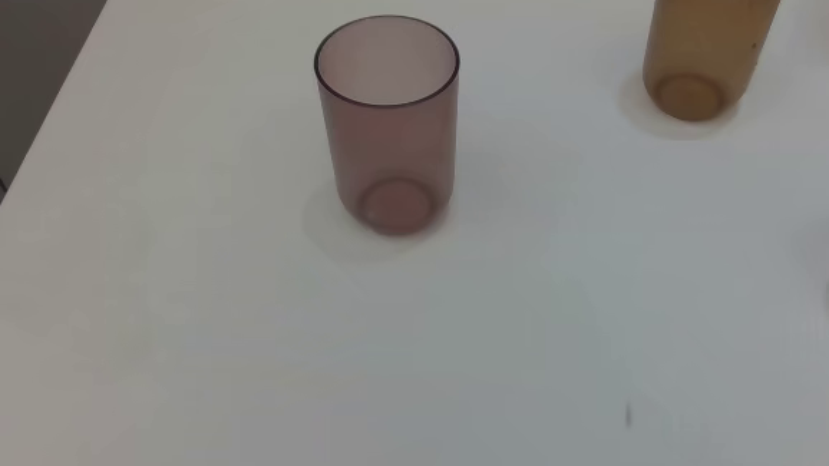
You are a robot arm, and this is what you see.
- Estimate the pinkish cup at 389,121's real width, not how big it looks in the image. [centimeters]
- 6.0 cm
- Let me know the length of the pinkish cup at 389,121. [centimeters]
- 10.4 cm
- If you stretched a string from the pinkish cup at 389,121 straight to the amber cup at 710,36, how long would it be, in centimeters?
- 19.2 cm
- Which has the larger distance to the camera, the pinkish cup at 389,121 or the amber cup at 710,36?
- the amber cup
